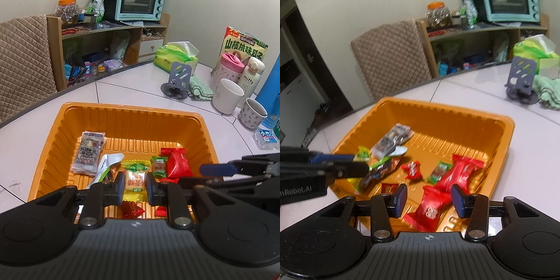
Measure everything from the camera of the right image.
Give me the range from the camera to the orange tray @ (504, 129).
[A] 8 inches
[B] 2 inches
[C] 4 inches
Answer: A
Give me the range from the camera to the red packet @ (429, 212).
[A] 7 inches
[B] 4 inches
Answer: A
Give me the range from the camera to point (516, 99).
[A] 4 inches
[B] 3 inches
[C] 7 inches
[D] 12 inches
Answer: D
